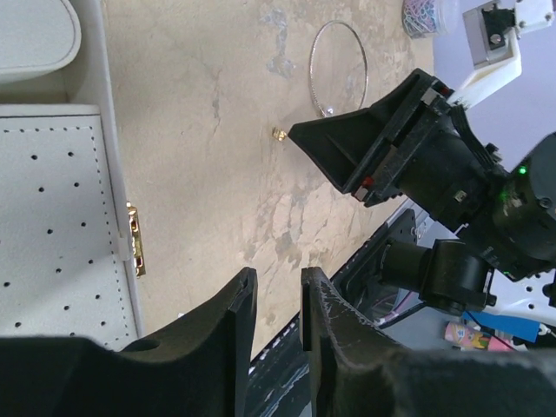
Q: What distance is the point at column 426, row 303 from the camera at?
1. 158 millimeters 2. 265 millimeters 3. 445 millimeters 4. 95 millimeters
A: 3
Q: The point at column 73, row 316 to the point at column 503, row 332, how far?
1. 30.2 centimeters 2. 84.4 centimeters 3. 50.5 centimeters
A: 2
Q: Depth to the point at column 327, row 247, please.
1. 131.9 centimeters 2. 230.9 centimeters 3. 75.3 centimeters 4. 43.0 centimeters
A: 4
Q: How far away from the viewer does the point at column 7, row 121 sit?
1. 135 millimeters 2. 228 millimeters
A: 1
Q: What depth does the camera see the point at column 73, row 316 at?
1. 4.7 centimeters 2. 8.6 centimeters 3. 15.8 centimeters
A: 3
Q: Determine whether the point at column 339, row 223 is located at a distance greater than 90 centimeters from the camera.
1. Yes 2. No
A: 2
